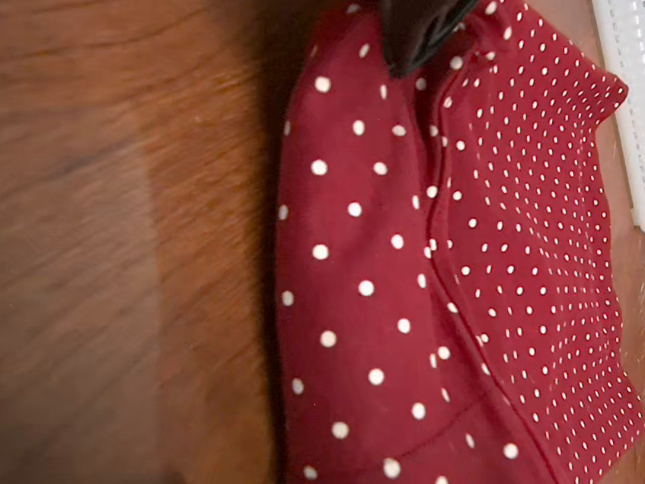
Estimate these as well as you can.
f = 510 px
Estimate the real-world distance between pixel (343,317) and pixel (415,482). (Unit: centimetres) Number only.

3.8

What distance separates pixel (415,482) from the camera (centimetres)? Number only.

11.2

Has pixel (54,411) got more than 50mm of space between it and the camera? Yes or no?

Yes

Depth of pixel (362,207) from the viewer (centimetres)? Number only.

12.1

